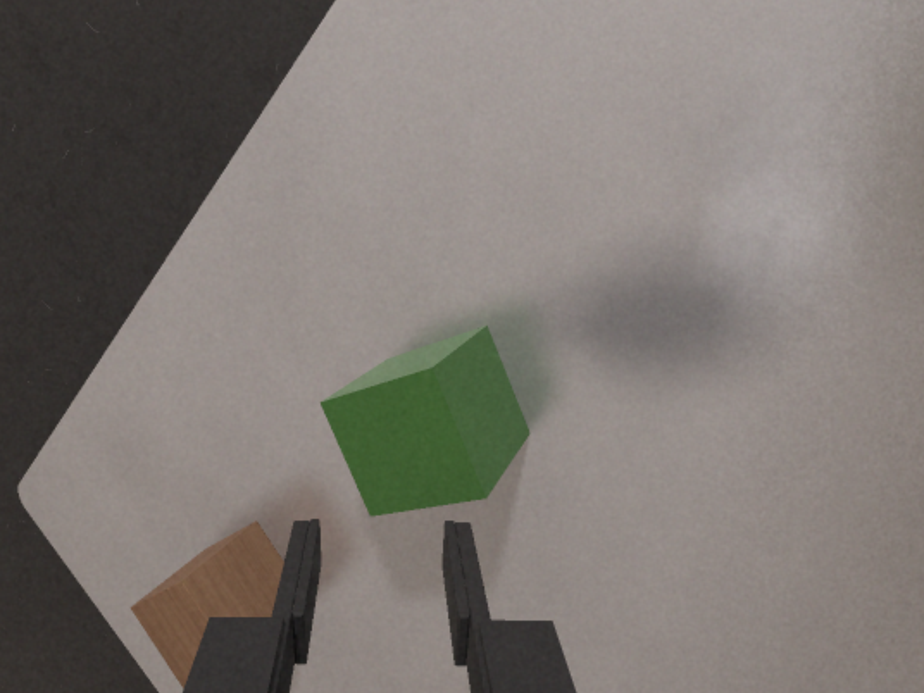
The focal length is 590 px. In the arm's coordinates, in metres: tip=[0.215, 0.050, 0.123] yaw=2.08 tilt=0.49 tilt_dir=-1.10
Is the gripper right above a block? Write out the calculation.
Block: pixel (430, 424)
Spot straight below the gripper: (449, 463)
Gap right in the picture ≈ -0.007 m
Gap up in the picture ≈ 0.012 m
Picture right, in the arm's axes = (cos(yaw), sin(yaw)) = (cos(2.08), sin(2.08)) = (-0.487, 0.873)
Picture up, in the arm's axes = (-sin(yaw), cos(yaw)) = (-0.873, -0.487)
Move = gap right × picture right + gap up × picture up = -0.007 × (-0.487, 0.873) + 0.012 × (-0.873, -0.487) = (-0.007, -0.012) m
New position = tip + move = (0.215, 0.050) + (-0.007, -0.012) = (0.208, 0.038) m
Distance to move = √((-0.007)² + (-0.012)²) = 0.014 m
Lined up (within 0.02 m)? 0.014 < 0.02, so yes
